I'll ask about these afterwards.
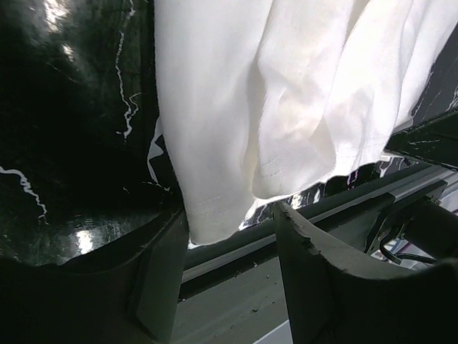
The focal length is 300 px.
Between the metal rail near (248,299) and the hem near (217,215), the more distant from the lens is the metal rail.
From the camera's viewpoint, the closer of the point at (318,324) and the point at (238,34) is the point at (318,324).
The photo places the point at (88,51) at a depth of 9.4 cm.
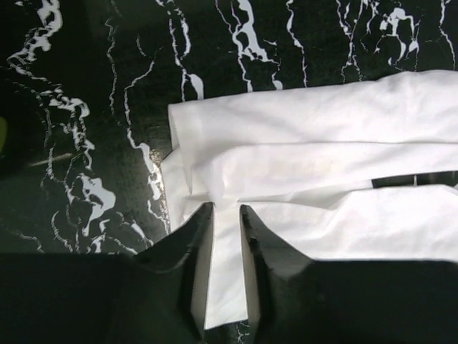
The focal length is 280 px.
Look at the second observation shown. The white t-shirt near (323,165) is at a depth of 25.3 cm.
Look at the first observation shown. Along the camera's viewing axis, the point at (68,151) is 10.5 cm out.
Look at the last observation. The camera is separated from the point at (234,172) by 24.7 cm.
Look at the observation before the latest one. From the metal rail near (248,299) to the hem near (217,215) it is 13.3 cm.
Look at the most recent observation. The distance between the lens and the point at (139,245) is 26.3 cm.
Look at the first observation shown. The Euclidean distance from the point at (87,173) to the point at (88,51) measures 4.4 cm.
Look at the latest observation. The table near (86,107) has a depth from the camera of 23.2 cm.
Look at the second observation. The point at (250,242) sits 9.2 cm from the camera.
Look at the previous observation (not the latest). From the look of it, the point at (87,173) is 11.3 cm from the camera.
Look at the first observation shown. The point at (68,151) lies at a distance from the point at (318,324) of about 9.6 cm.
